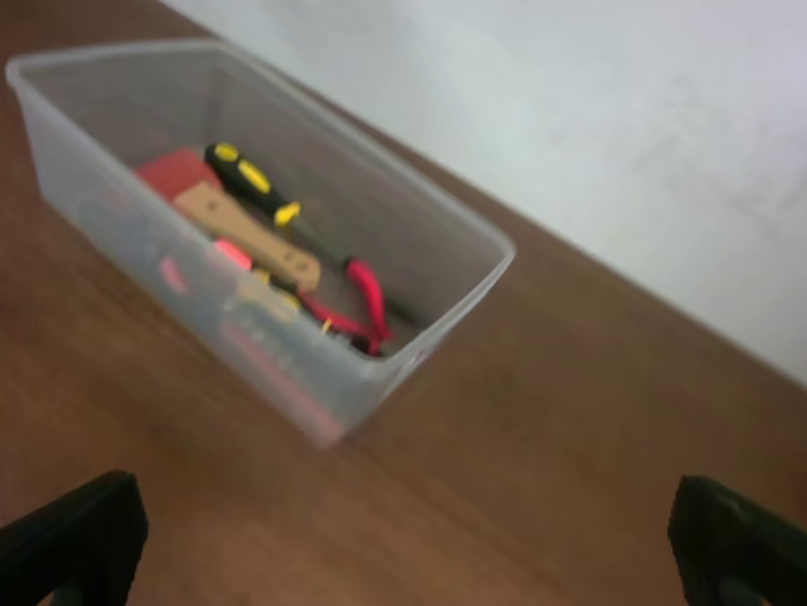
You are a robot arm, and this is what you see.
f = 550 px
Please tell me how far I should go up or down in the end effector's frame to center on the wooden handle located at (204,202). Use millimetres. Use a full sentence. The up/down offset of the wooden handle located at (204,202) from the tool axis, in the gripper's frame, is 40 millimeters down.
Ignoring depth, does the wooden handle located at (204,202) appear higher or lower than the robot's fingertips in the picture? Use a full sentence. In the picture, the wooden handle located at (204,202) appears higher than the robot's fingertips.
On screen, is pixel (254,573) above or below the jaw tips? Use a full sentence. Pixel (254,573) appears below the jaw tips in the camera image.
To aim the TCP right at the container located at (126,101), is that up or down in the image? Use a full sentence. For pointing at the container, the required shift in the wrist image is up.
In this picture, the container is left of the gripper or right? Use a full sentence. The container lies to the gripper's left.
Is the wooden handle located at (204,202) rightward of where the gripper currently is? nope
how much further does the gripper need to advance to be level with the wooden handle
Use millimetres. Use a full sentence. Only counting the approach direction, the wooden handle is forward of the fingertip plane by 362 millimeters.
